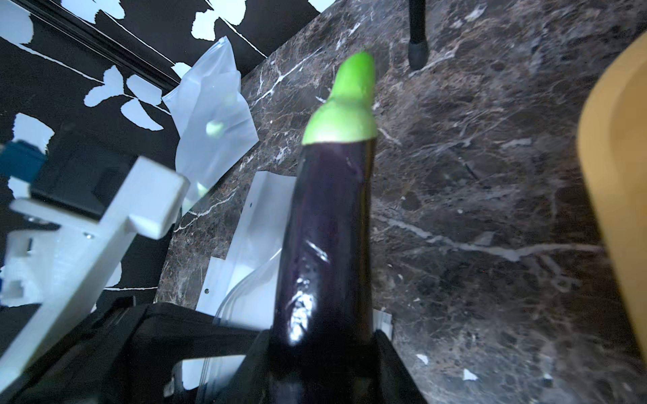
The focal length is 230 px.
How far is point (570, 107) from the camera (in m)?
0.147
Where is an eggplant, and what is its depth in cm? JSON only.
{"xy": [322, 329], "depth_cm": 6.6}
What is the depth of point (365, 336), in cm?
6.9
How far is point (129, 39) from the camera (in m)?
0.524
